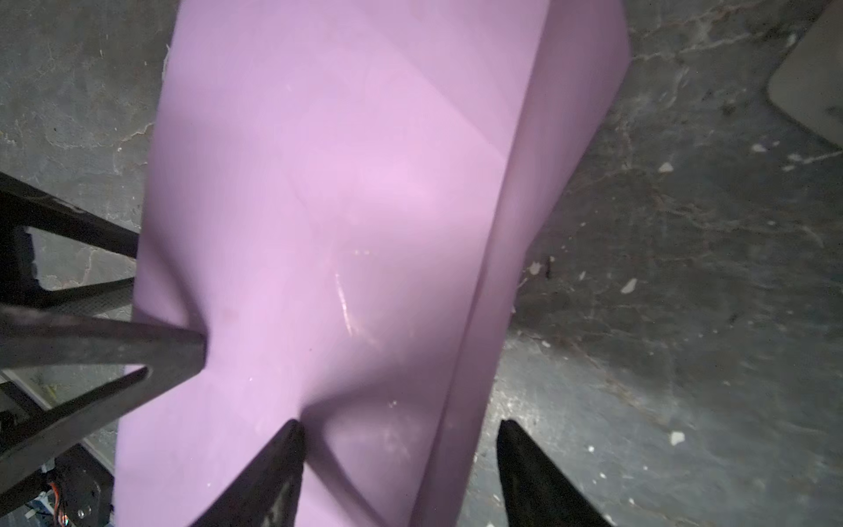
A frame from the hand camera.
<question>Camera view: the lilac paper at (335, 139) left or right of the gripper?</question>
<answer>left</answer>
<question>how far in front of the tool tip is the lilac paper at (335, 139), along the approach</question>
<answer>0.016 metres</answer>
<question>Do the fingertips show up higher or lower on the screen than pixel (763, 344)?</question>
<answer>lower</answer>
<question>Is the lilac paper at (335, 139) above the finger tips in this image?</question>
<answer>yes</answer>
